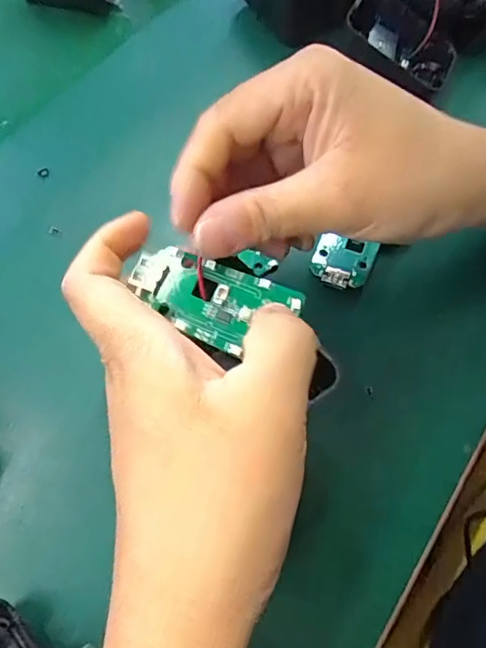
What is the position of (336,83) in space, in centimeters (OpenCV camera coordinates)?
(3.1, -8.0, 16.5)

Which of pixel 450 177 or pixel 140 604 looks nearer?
pixel 140 604

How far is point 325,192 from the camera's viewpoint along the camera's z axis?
0.555 feet

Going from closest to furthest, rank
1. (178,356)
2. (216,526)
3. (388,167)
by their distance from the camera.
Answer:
(216,526), (178,356), (388,167)

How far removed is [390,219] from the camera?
0.175 meters

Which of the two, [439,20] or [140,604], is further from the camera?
[439,20]

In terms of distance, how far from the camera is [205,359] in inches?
6.02

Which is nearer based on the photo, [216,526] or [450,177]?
[216,526]

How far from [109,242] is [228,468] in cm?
9.3

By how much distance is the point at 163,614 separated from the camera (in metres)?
0.124

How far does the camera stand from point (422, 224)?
0.178m

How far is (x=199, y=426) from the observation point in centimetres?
13.2

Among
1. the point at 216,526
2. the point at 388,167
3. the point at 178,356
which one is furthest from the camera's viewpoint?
the point at 388,167

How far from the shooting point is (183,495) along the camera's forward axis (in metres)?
0.127

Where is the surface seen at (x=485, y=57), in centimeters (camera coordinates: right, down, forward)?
(15.4, -16.9, 31.7)

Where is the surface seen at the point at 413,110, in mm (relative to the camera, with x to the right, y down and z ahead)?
(58, -73, 171)

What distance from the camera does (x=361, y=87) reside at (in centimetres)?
16.6

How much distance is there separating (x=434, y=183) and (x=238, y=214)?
0.222 ft

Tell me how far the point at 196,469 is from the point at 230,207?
0.091 m

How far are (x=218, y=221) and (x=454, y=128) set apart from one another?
8.8 cm

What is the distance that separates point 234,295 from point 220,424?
0.216 ft

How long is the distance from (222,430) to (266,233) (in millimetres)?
78

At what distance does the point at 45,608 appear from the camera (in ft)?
0.668
